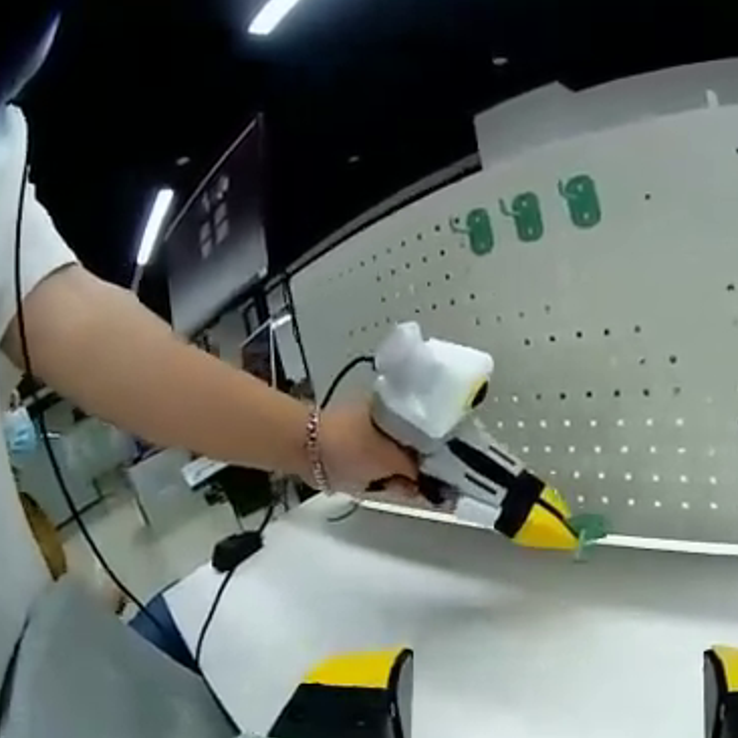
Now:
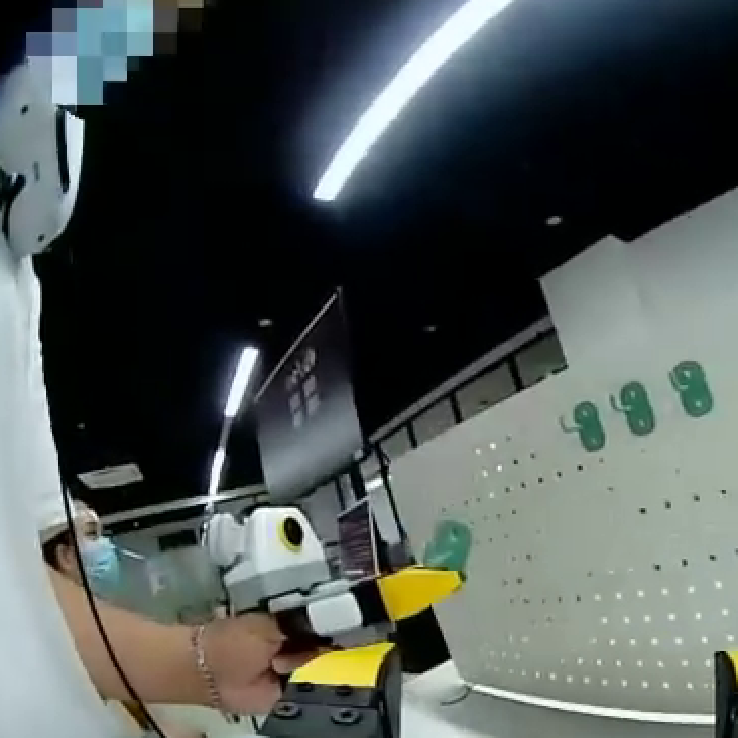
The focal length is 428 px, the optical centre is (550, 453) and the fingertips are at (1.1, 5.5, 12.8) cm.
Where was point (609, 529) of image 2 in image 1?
[490, 337]
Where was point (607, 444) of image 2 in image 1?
[495, 249]
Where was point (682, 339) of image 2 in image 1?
[583, 151]
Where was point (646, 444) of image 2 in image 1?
[532, 253]
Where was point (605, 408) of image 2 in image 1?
[496, 212]
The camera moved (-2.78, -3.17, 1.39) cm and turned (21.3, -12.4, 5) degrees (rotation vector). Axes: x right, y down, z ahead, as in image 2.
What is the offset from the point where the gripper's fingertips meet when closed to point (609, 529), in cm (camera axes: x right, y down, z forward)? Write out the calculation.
Match in image 1: (490, 337)
Lens distortion: too large to triangulate
Depth ≈ 38.8 cm
Right of the camera ≈ 5.5 cm
Down from the camera ≈ 7.0 cm
From the fingertips = (right, down, depth) − fingertips = (5.5, 7.0, 38.8) − (1.1, 5.5, 12.8) = (4.4, 1.5, 26.0) cm
Between the fingers? no
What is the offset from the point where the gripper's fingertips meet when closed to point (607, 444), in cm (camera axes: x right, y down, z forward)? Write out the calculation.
Match in image 1: (495, 249)
Lens distortion: too large to triangulate
Depth ≈ 37.7 cm
Right of the camera = (x − centre x) × depth / focal length = (607 − 550) × 37.7 / 428 = 5.0 cm
Down from the camera = (y − centre y) × depth / focal length = (444 − 453) × 37.7 / 428 = -0.8 cm
From the fingertips = (right, down, depth) − fingertips = (5.0, -0.8, 37.7) − (1.1, 5.5, 12.8) = (3.9, -6.3, 24.9) cm
Between the fingers? no
